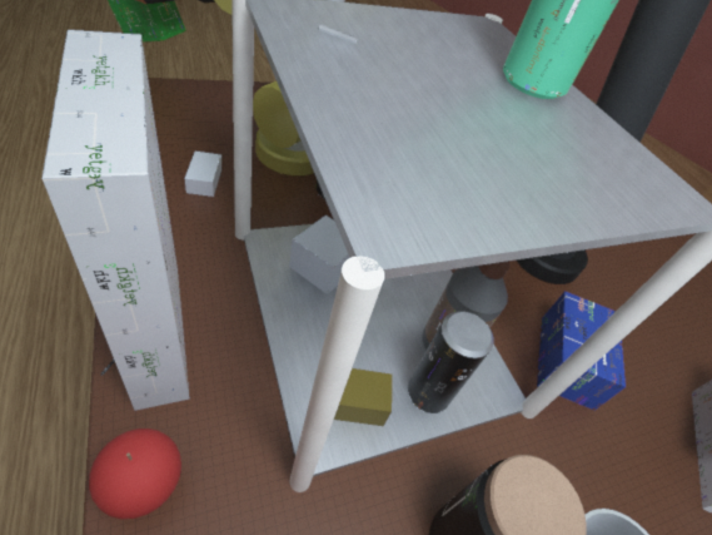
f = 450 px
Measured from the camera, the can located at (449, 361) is 0.435 metres away.
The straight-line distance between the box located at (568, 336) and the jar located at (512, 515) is 0.293 metres.
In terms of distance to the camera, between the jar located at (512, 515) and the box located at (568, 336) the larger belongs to the box.
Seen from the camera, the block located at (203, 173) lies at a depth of 0.683 metres.
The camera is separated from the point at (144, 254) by 0.314 metres.
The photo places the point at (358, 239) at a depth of 0.231 metres.
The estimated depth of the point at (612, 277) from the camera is 0.748 metres.
